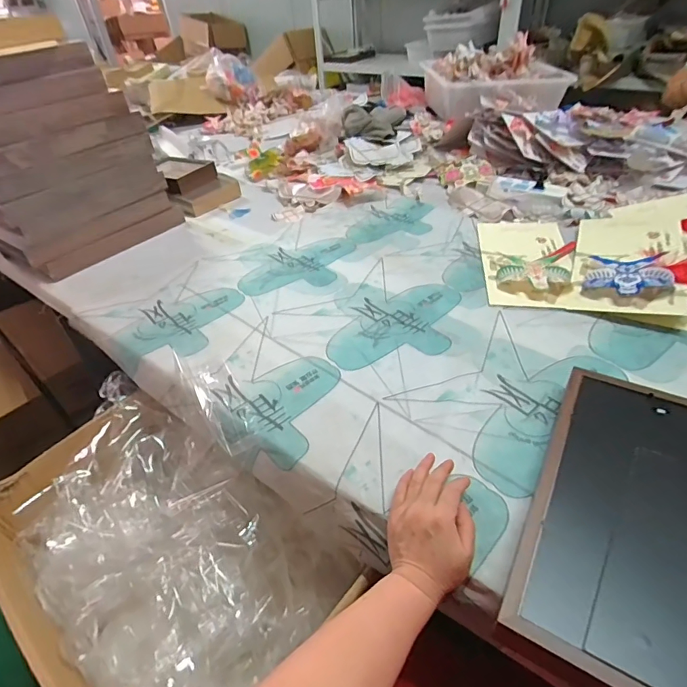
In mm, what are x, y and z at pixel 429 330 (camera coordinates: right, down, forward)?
(147, -22, 730)

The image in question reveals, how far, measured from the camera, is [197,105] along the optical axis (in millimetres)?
2140

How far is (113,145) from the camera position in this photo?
38.86 inches

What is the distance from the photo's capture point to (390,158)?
1338 mm

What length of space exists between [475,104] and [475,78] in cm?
8.5

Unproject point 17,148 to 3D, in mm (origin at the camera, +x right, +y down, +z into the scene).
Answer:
(-650, -389, 850)

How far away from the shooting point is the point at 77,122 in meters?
0.92

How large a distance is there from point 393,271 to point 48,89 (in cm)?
79.8

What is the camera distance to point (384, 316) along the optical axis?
30.42 inches

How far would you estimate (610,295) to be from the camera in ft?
2.35

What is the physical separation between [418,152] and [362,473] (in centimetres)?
120.2

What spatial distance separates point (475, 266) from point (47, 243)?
2.993 feet

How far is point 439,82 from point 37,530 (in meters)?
1.81

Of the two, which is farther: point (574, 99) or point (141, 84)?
point (141, 84)

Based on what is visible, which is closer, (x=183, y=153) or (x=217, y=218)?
(x=217, y=218)

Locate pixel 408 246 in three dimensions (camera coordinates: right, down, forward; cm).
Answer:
(15.1, -22.5, 98.3)

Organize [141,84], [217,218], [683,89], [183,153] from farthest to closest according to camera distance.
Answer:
1. [141,84]
2. [683,89]
3. [183,153]
4. [217,218]

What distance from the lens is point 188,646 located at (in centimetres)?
59.4

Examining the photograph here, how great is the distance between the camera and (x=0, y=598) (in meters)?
0.53

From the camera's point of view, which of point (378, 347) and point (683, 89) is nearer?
point (378, 347)

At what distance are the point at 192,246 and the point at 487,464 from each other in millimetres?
844

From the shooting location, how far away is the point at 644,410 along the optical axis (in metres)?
0.51

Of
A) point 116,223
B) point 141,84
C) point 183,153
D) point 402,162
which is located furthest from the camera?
point 141,84
